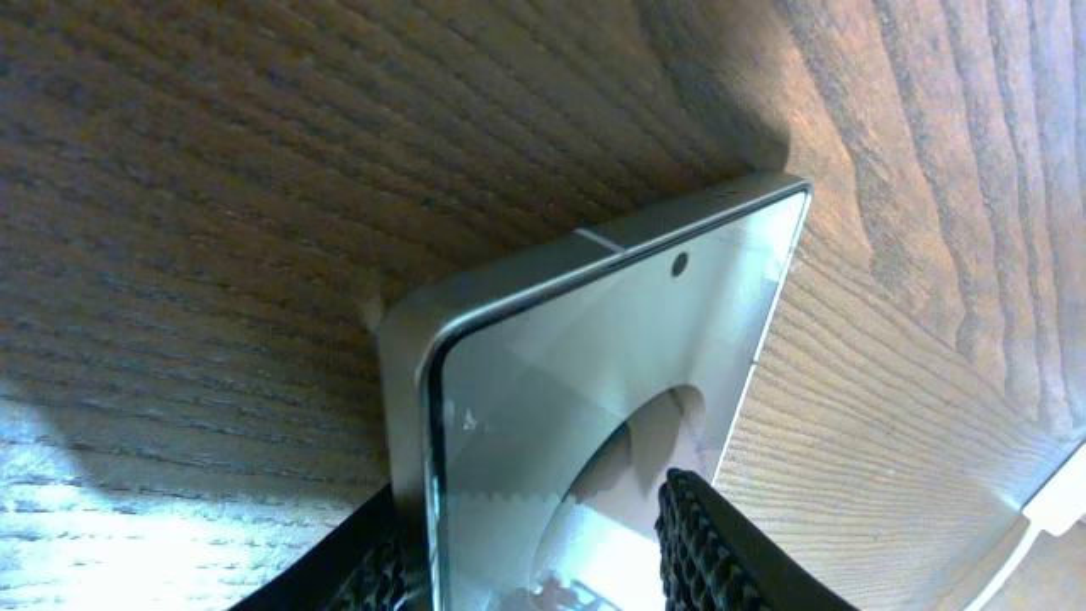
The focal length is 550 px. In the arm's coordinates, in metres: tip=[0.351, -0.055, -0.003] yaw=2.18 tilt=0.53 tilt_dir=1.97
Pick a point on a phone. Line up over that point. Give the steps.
Phone: pixel (570, 355)
Where the gripper would land: (541, 499)
Gap right in the image ≈ 0.005 m
Gap up in the image ≈ 0.028 m
Image right, in the arm's axes = (cos(yaw), sin(yaw)) = (cos(2.18), sin(2.18)) = (-0.572, 0.820)
Image up, in the arm's axes = (-sin(yaw), cos(yaw)) = (-0.820, -0.572)
Move = gap right × image right + gap up × image up = 0.005 × (-0.572, 0.820) + 0.028 × (-0.820, -0.572) = (-0.026, -0.012) m
New position = tip + move = (0.351, -0.055) + (-0.026, -0.012) = (0.325, -0.067) m
Length of the move = √((-0.026)² + (-0.012)²) = 0.029 m
Lined up to begin with (within 0.02 m)? 0.029 ≥ 0.02, so no
